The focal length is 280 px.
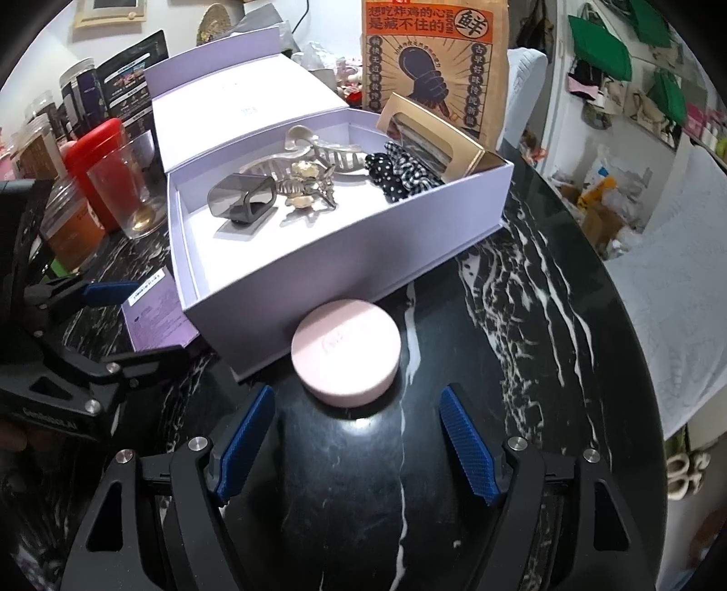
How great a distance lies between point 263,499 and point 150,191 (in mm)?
302

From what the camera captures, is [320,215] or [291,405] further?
[320,215]

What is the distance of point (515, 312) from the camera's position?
15.2cm

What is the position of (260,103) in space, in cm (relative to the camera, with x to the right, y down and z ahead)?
(-11.6, -24.5, 25.1)

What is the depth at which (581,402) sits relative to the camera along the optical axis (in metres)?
0.112

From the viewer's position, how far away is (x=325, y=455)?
0.372ft

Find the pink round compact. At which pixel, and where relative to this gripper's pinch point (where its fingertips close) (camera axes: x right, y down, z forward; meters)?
[347, 352], offset (-0.006, -0.018, -0.009)

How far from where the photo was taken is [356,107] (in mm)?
444

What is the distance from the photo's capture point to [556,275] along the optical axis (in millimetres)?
169

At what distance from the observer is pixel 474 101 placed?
0.203 meters

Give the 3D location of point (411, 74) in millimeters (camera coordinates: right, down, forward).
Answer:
(57, -250, 215)

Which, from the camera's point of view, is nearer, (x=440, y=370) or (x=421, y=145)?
(x=440, y=370)

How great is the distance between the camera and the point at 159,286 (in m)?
0.167

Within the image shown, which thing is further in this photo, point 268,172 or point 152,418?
point 268,172

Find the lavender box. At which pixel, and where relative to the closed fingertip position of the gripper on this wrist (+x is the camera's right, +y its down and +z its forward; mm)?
(345, 254), offset (-7, -62, -4)

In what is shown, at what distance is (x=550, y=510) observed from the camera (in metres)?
0.082

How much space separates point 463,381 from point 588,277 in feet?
0.490

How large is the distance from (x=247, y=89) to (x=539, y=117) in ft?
6.725

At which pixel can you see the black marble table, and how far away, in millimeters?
(522, 318), 149 millimeters

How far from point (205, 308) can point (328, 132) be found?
11.02 inches
